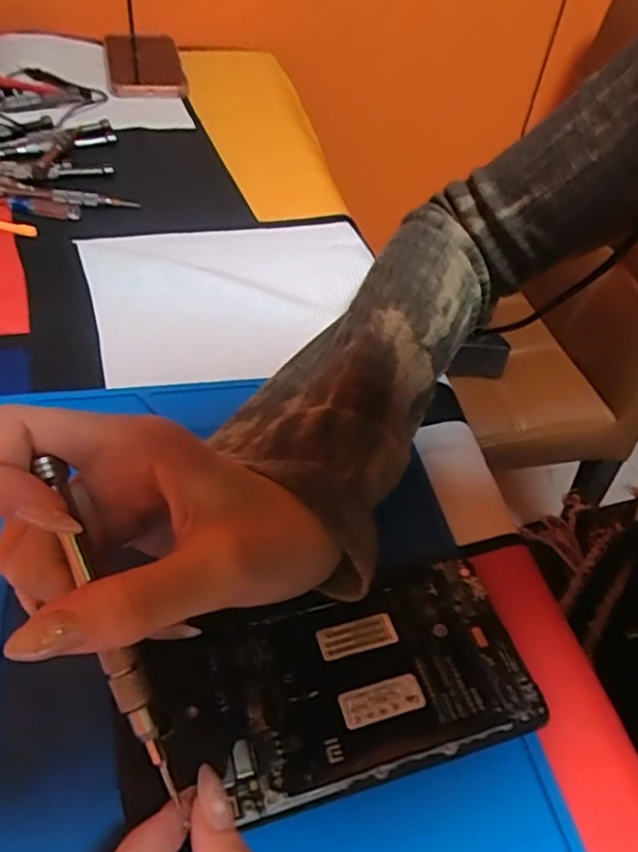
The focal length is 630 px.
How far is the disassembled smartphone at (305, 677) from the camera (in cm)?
22.9
